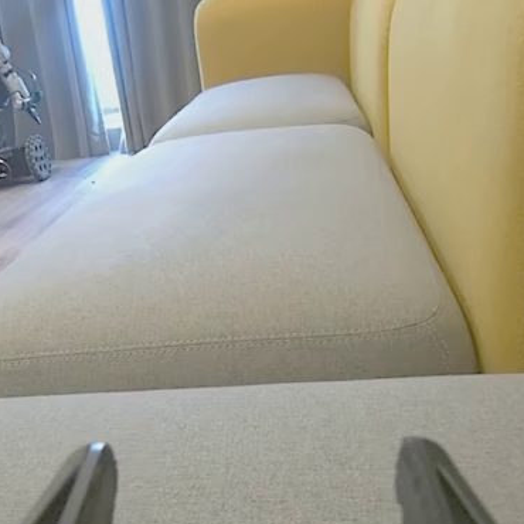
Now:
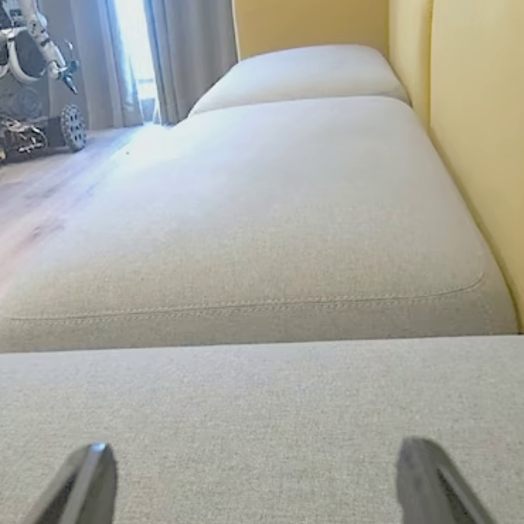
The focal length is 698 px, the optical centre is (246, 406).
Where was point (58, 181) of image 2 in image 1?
[22, 212]
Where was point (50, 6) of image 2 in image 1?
[13, 37]
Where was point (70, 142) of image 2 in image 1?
[34, 172]
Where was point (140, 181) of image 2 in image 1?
[90, 214]
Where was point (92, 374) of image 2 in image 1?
[12, 427]
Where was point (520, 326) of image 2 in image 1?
[478, 361]
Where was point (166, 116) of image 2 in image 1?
[132, 146]
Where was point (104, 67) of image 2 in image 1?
[69, 97]
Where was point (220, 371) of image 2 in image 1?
[149, 422]
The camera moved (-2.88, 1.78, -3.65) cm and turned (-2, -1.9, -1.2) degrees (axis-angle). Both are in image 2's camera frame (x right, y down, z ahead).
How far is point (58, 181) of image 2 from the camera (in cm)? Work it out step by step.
Same point in image 1: (22, 212)
Lens distortion: small
Without the rotation = (22, 212) rotated by (2, 1.9, 1.2) degrees = (49, 183)
Shift in x = 49 - 58 = -9 px, too small to triangulate
Depth by eye: about 280.1 cm
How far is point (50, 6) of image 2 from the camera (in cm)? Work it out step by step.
Same point in image 1: (13, 37)
Lens distortion: small
Without the rotation = (13, 37) rotated by (2, 1.9, 1.2) degrees = (42, 5)
Shift in x = 42 - 50 = -8 px, too small to triangulate
Depth by eye: about 351.9 cm
